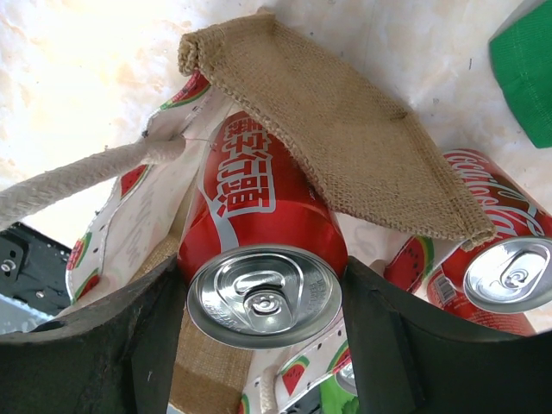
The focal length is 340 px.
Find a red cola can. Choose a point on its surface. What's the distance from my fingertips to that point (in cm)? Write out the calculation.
Where the fingertips would meet: at (267, 255), depth ≈ 14.9 cm
Red cola can: at (263, 250), depth ≈ 10.2 cm
Ahead = object depth - fingertip depth = 10.2 - 14.9 = -4.7 cm
Right of the fingertips ≈ 0.0 cm
Down from the fingertips ≈ -0.8 cm
Distance = sqrt(ahead^2 + right^2 + down^2) = sqrt((-4.7)^2 + 0.0^2 + (-0.8)^2) = 4.8 cm
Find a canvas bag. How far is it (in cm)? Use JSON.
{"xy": [127, 232], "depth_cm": 21.7}
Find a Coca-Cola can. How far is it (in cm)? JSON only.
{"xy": [504, 275], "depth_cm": 17.9}
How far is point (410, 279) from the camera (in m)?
0.14
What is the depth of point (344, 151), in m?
0.17
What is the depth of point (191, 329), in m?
0.25
